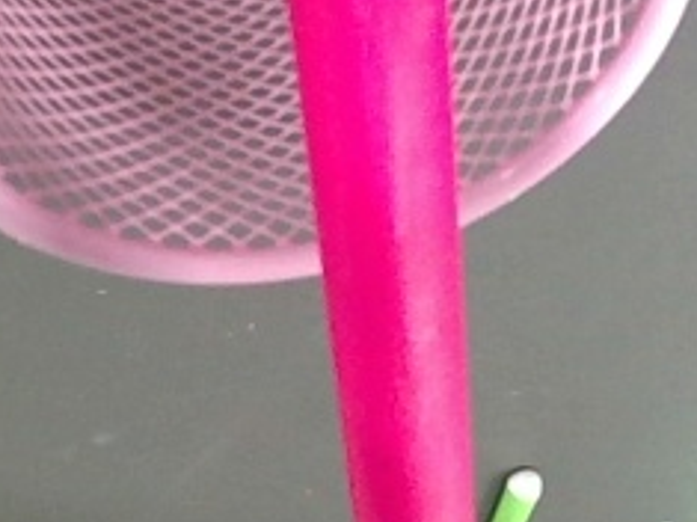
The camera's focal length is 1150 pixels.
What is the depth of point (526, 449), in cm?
50.3
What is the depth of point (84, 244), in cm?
13.8
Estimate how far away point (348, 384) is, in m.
0.125
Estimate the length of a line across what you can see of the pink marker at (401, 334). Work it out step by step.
Real span: about 1.4 cm
Edges: (331, 340), (464, 330)
Span in pixels = sqrt((464 - 331)^2 + (340 - 330)^2) = 133 px
